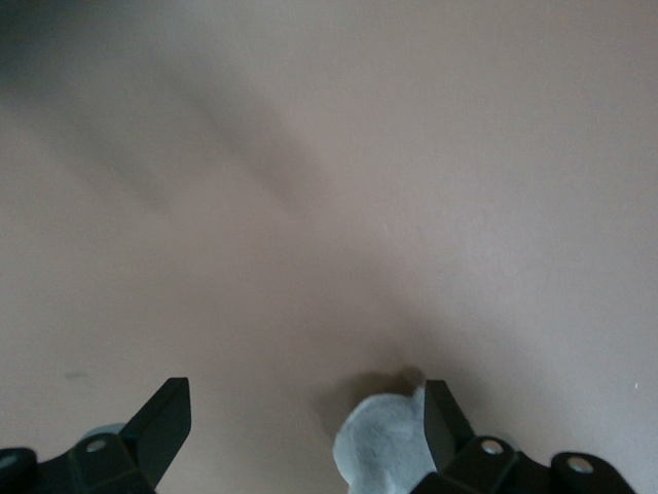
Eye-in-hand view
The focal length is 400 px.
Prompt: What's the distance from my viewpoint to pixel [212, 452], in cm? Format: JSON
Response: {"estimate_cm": 37}

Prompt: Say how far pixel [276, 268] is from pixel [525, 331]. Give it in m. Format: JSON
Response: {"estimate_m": 0.21}

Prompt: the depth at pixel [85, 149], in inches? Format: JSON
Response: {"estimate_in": 11}

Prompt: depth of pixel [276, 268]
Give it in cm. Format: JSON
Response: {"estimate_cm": 31}

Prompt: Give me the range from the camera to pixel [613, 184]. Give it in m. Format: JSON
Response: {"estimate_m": 0.29}

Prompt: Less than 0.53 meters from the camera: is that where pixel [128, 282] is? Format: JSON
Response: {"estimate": true}

